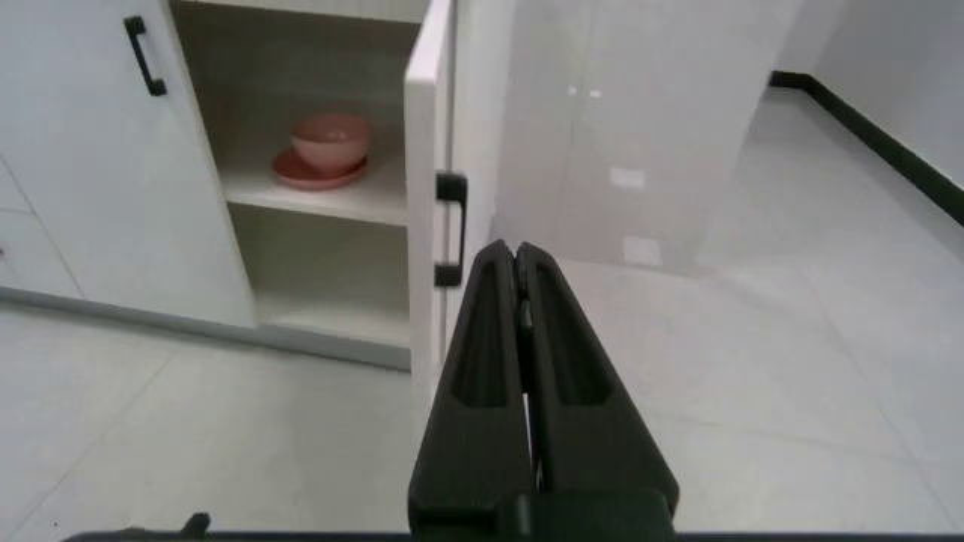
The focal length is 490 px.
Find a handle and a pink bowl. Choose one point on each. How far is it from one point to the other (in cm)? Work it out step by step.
Handle: pixel (136, 27), depth ≈ 66.0 cm
Pink bowl: pixel (317, 143), depth ≈ 83.8 cm
Gap across the image ≈ 22.0 cm
Depth gap = 83.8 - 66.0 = 17.8 cm
Total distance = sqrt(gap across the image^2 + depth gap^2) = sqrt(22.0^2 + 17.8^2) = 28.3 cm
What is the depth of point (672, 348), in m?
1.15
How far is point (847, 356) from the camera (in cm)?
115.7
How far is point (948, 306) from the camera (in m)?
1.31
